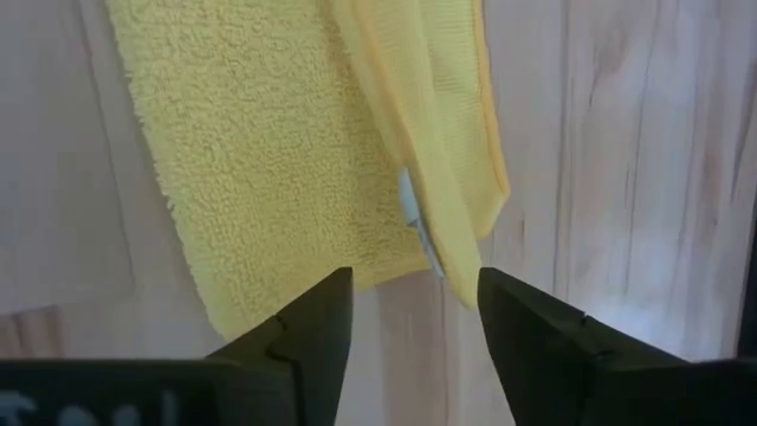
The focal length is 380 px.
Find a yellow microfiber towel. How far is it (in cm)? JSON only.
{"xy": [305, 96], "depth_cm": 14.2}
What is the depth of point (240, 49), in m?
0.130
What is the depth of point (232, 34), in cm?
12.8
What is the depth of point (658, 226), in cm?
25.9
